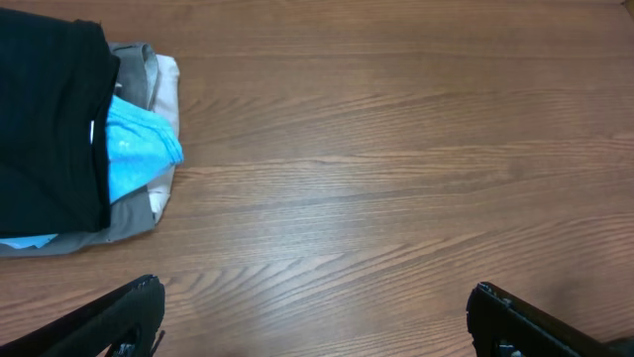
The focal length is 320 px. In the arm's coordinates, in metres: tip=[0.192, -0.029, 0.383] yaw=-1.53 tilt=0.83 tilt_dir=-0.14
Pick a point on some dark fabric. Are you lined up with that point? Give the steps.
Dark fabric: at (57, 62)
Where the gripper would land if lowered vertically: (261, 296)
Offset right in the image ~ -0.243 m
Offset up in the image ~ 0.233 m
Image right, in the arm's axes = (cos(yaw), sin(yaw)) = (cos(-1.53), sin(-1.53)) = (0.041, -0.999)
Image up, in the arm's axes = (-sin(yaw), cos(yaw)) = (0.999, 0.041)
Move = offset right * image right + offset up * image up = -0.243 * (0.041, -0.999) + 0.233 * (0.999, 0.041) = (0.223, 0.252) m
Target = tip + move = (0.192, -0.029) + (0.223, 0.252) = (0.415, 0.223) m
Distance to move = sqrt(0.223**2 + 0.252**2) = 0.337 m
Lined up (within 0.02 m)? 0.337 >= 0.02, so no
